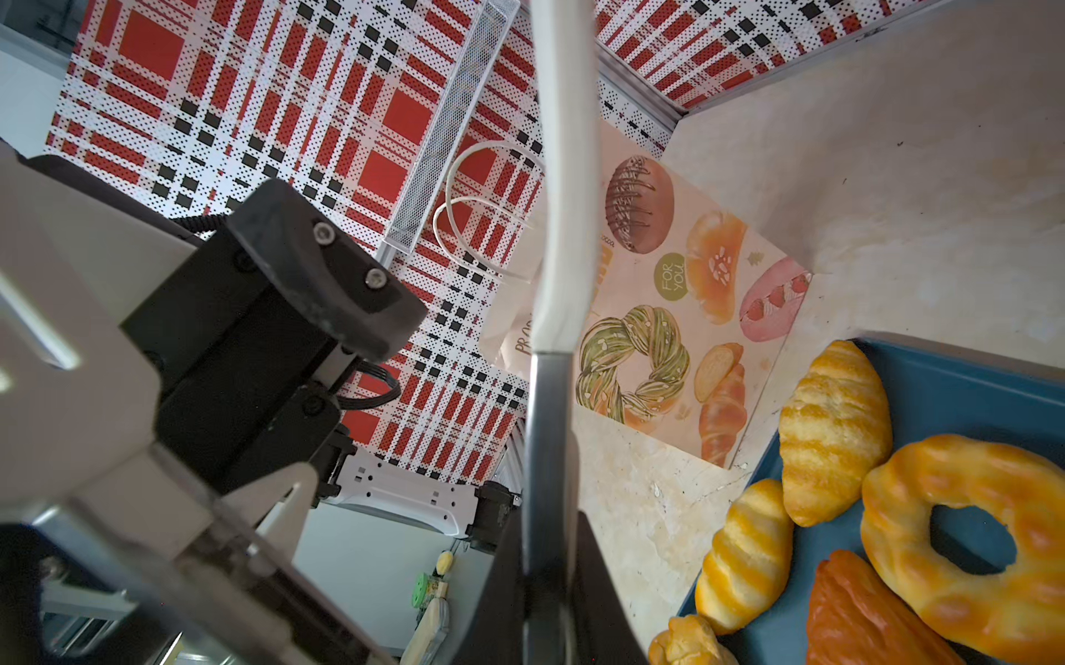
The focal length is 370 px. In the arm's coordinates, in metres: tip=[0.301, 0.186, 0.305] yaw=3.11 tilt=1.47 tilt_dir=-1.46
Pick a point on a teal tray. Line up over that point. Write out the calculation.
Teal tray: pixel (948, 395)
Where the gripper would land: below the picture
Error right in the picture ≈ 0.081 m
Error up in the picture ≈ 0.128 m
Picture right, in the arm's axes = (cos(yaw), sin(yaw)) = (cos(3.11), sin(3.11)) = (-1.000, 0.032)
Picture up, in the arm's axes = (-sin(yaw), cos(yaw)) = (-0.032, -1.000)
Move = error right × picture right + error up × picture up = 0.081 × (-1.000, 0.032) + 0.128 × (-0.032, -1.000) = (-0.085, -0.125) m
New position = tip + move = (0.301, 0.186) + (-0.085, -0.125) = (0.216, 0.061) m
Length of the move = √((-0.085)² + (-0.125)²) = 0.151 m
Lined up to begin with (within 0.02 m)? 0.151 ≥ 0.02, so no
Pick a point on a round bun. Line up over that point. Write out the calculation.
Round bun: pixel (641, 183)
Where the gripper would land: below the picture
Error right in the picture ≈ 0.049 m
Error up in the picture ≈ 0.270 m
Picture right, in the arm's axes = (cos(yaw), sin(yaw)) = (cos(3.11), sin(3.11)) = (-1.000, 0.032)
Picture up, in the arm's axes = (-sin(yaw), cos(yaw)) = (-0.032, -1.000)
Move = error right × picture right + error up × picture up = 0.049 × (-1.000, 0.032) + 0.270 × (-0.032, -1.000) = (-0.058, -0.268) m
New position = tip + move = (0.301, 0.186) + (-0.058, -0.268) = (0.243, -0.082) m
Length of the move = √((-0.058)² + (-0.268)²) = 0.274 m
Lined up to begin with (within 0.02 m)? 0.274 ≥ 0.02, so no
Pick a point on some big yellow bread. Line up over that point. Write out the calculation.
Big yellow bread: pixel (833, 417)
Where the gripper would land: below the picture
Error right in the picture ≈ 0.025 m
Error up in the picture ≈ 0.132 m
Picture right, in the arm's axes = (cos(yaw), sin(yaw)) = (cos(3.11), sin(3.11)) = (-1.000, 0.032)
Picture up, in the arm's axes = (-sin(yaw), cos(yaw)) = (-0.032, -1.000)
Move = error right × picture right + error up × picture up = 0.025 × (-1.000, 0.032) + 0.132 × (-0.032, -1.000) = (-0.029, -0.131) m
New position = tip + move = (0.301, 0.186) + (-0.029, -0.131) = (0.272, 0.055) m
Length of the move = √((-0.029)² + (-0.131)²) = 0.134 m
Lined up to begin with (within 0.02 m)? 0.134 ≥ 0.02, so no
